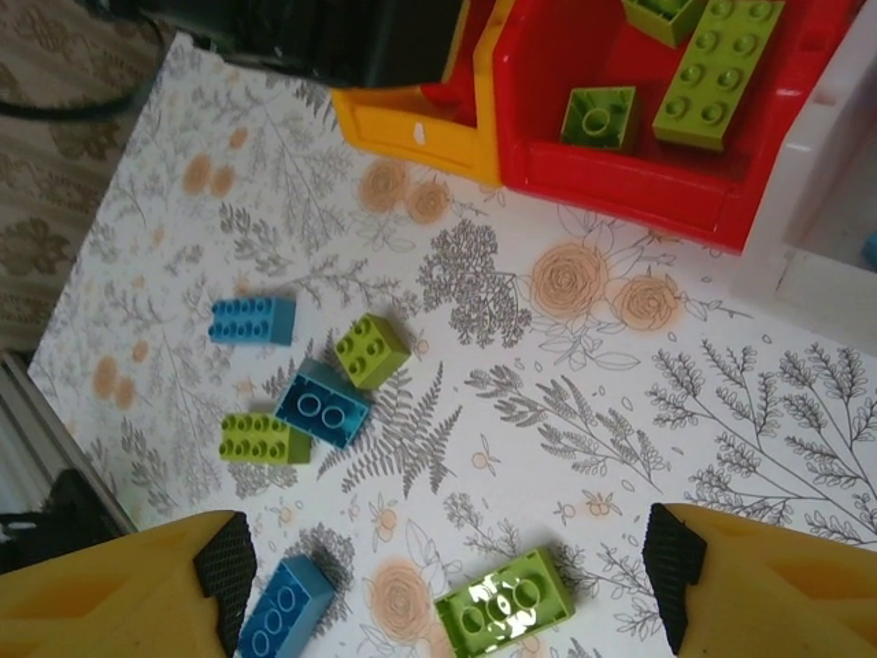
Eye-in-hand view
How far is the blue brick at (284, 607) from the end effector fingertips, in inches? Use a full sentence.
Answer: The blue brick at (284, 607) sits 10.2 in from the gripper's fingertips.
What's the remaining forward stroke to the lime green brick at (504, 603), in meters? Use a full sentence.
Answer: Along the tool axis, the lime green brick at (504, 603) sits beyond the tool tip by 0.104 m.
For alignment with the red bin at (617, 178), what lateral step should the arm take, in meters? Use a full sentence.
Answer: The off-center distance of the red bin at (617, 178) from the gripper centerline is 0.075 m right.
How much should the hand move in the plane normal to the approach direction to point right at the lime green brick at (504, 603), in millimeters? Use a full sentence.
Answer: Aligning the claw with the lime green brick at (504, 603) in the gripper's own frame takes 29 mm right and 153 mm down.
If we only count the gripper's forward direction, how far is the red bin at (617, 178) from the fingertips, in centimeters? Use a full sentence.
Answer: The approach-axis offset between the TCP and the red bin at (617, 178) is 16.4 cm.
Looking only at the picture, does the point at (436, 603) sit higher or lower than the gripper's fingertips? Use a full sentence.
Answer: In the picture, the point at (436, 603) appears lower than the gripper's fingertips.
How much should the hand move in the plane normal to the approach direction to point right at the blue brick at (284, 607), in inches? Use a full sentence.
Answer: The alignment correction needed for the blue brick at (284, 607) in the gripper frame is 3.5 in left and 7.9 in down.
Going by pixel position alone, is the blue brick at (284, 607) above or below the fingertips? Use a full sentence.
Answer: The blue brick at (284, 607) appears below the fingertips in the 2D image.
